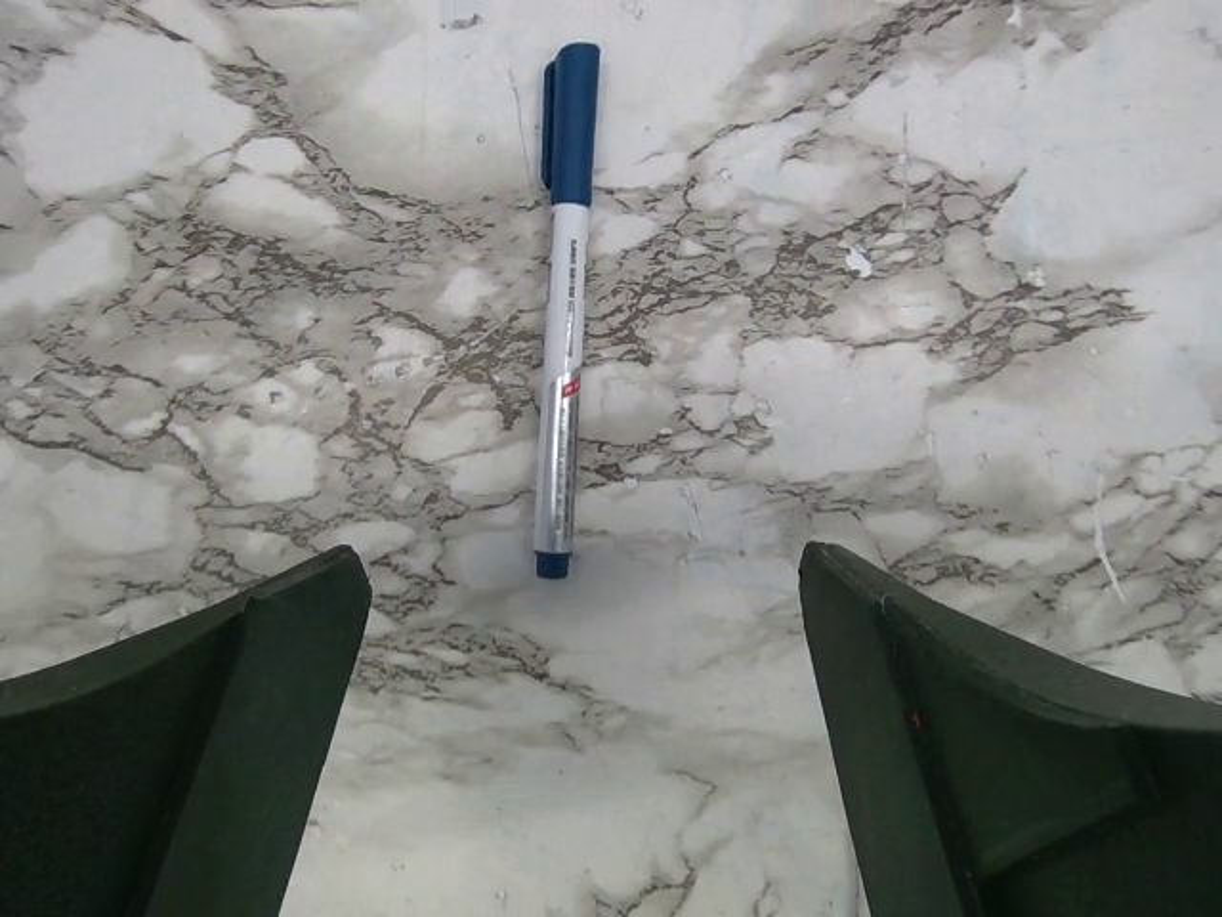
Compared to 3 centimeters, is the blue cap located at (569,77) wider? (Y/N)
Answer: N
In the real world, how long is the blue cap located at (569,77), in cm? Roughly is fine.
Answer: That's around 4 centimeters.
If I'm looking through this camera, how far away is the blue cap located at (569,77), in cm? Roughly is fine.
Answer: Roughly 19 centimeters.
